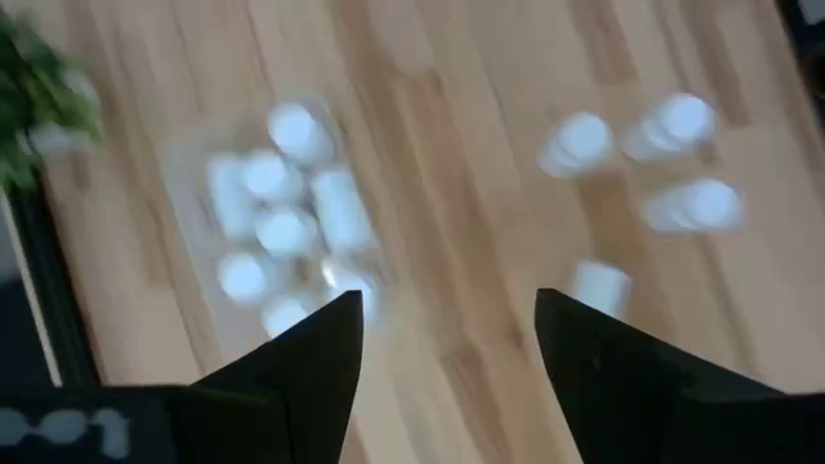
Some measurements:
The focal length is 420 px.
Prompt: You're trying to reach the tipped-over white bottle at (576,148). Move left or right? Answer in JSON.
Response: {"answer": "right"}

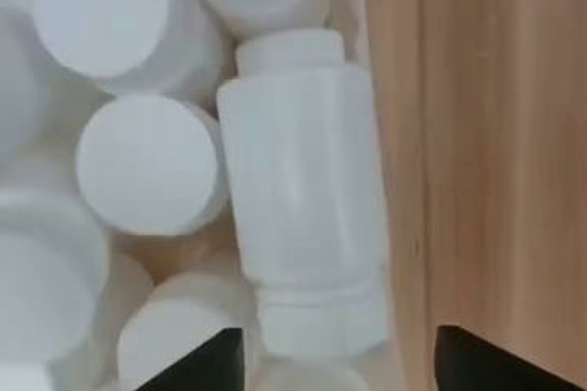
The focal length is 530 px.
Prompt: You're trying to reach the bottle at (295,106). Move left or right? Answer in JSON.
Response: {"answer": "left"}

